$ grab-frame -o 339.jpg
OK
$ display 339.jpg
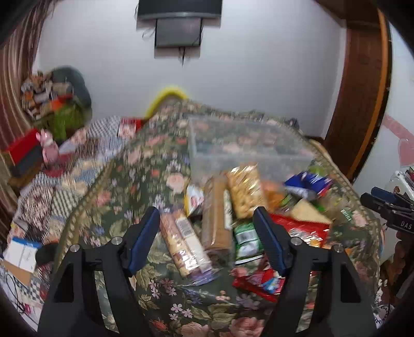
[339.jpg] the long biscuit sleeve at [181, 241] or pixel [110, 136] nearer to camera The long biscuit sleeve at [181, 241].
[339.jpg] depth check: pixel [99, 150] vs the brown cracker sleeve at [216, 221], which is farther Pixel [99, 150].
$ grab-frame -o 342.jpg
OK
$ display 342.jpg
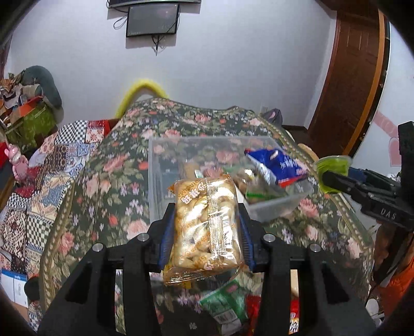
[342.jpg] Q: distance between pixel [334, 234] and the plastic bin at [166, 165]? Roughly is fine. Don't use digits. Thirty-nine centimetres.
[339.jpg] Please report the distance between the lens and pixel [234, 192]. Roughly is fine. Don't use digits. Twenty-one centimetres.
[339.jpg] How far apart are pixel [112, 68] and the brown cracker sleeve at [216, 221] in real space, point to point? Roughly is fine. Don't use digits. One hundred sixty centimetres.
